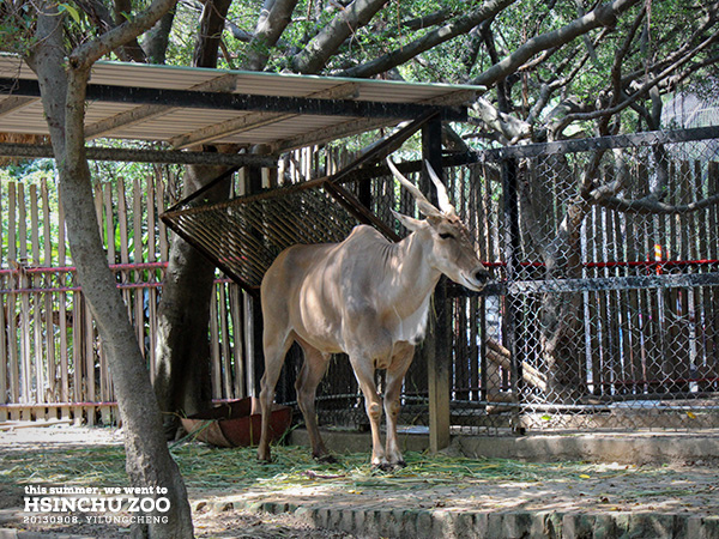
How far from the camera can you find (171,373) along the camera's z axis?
60.8 feet

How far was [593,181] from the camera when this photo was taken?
1784cm

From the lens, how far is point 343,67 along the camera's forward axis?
1012 inches

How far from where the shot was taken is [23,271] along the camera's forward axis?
21.1 meters

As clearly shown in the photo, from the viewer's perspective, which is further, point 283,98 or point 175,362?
point 175,362

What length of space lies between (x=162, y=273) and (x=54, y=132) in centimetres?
1011

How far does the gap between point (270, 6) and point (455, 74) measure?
6.28 metres

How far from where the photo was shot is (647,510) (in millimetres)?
9806

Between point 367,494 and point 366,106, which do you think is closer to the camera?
point 367,494

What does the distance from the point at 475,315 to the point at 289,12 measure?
4.08 meters

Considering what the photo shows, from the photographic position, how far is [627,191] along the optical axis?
20.6 meters

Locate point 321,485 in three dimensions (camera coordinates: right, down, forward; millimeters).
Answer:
(-263, 1506, 12769)

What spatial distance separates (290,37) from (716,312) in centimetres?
880

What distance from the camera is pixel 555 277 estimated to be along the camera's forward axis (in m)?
17.8

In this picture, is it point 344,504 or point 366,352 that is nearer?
point 344,504

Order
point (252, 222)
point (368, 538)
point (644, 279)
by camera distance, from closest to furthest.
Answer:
point (368, 538) → point (644, 279) → point (252, 222)

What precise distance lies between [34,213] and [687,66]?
34.8ft

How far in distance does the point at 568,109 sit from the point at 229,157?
5612 mm

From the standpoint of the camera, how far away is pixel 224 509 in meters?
11.7

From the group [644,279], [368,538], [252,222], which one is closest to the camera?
[368,538]

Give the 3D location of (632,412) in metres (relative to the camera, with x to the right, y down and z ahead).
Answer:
(2.33, 1.23, 15.69)

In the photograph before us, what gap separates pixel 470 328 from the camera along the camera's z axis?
1753 cm

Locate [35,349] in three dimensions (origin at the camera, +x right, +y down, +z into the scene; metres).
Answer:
(-3.75, 0.92, 21.23)
